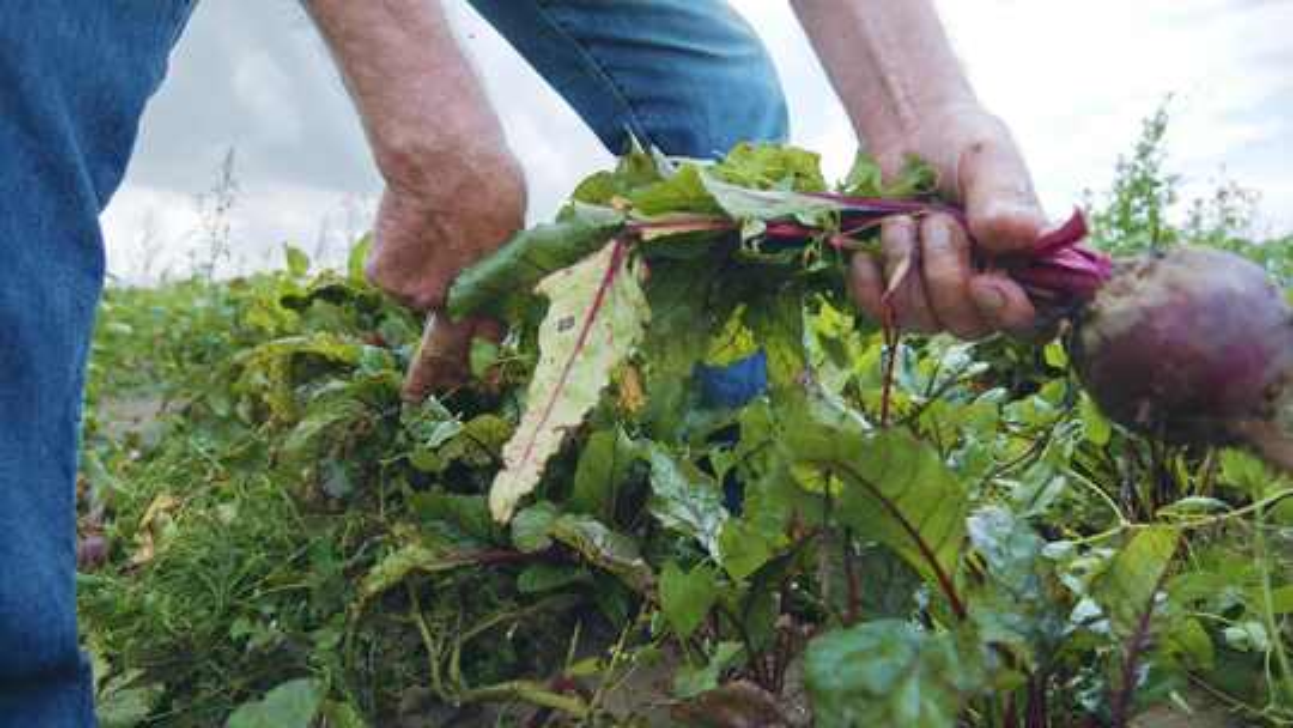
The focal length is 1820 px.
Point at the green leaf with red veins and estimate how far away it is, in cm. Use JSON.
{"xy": [571, 362], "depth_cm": 94.4}
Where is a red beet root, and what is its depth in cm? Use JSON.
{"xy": [1191, 350], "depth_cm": 89.1}
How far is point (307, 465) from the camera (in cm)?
137.1
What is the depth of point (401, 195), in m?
1.11
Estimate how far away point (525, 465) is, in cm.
90.6
